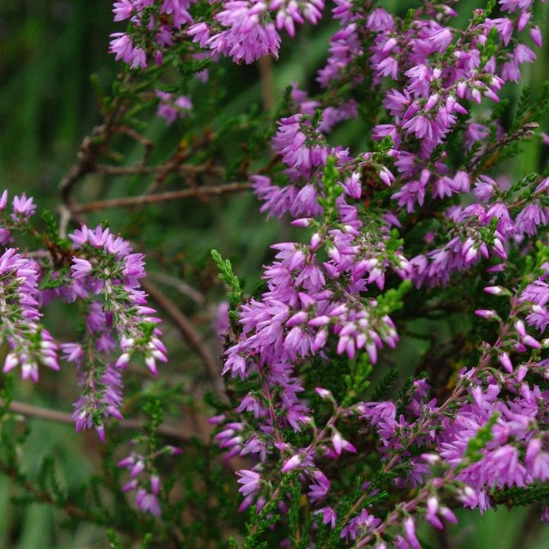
**Question:** Does the sprig of heather at pixel <107, 321> have a width larger than 3 centimeters?
a) No
b) Yes
**Answer:** a)

**Question:** How far is the sprig of heather at pixel <107, 321> from me, looking through this camera?
a) 47 centimeters
b) 27 centimeters
c) 15 centimeters
**Answer:** c)

**Question:** I want to know how far the thin twig at pixel <121, 424> is from the camera.
a) 18 centimeters
b) 64 centimeters
c) 34 centimeters
**Answer:** a)

**Question:** How far is the thin twig at pixel <121, 424> located from the sprig of heather at pixel <107, 321>?
a) 7 centimeters
b) 4 centimeters
**Answer:** b)

